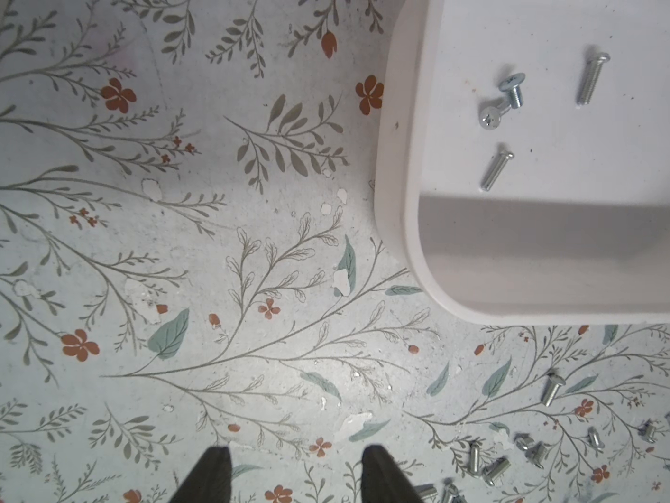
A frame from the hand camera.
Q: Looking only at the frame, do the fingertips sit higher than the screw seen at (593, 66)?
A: No.
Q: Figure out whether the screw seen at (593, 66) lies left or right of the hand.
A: Right.
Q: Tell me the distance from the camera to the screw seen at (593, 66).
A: About 17.6 centimeters.
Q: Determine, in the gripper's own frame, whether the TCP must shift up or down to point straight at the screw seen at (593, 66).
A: Up.
